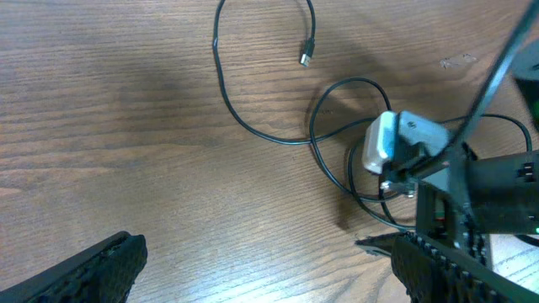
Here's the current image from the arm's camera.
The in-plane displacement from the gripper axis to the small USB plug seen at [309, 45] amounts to 4.9 cm to the right and 4.1 cm up.
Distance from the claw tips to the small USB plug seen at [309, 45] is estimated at 31.3 cm.
